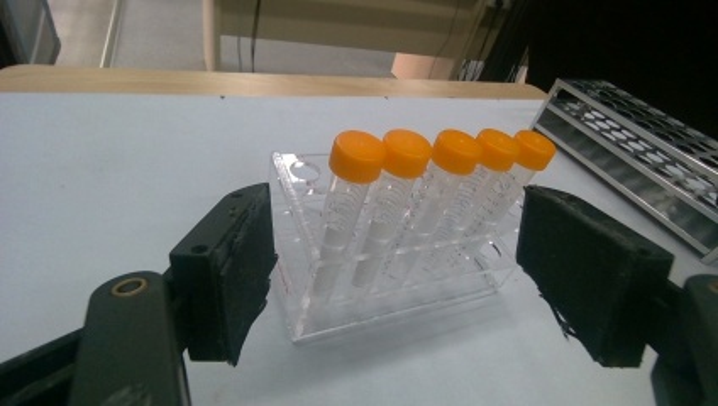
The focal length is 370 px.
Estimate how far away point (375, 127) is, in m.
0.404
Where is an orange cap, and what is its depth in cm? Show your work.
Position in the image: (358, 148)
Opposite edges: (333, 150), (382, 163)
Size in pixels = √((382 − 333)² + (163 − 150)²) = 51 px
True size ≈ 1.9 cm
Distance = focal length × true size ÷ size in pixels = 370 × 1.9 ÷ 51 = 13.8 cm
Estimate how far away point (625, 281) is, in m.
0.068
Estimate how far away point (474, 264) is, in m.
0.276
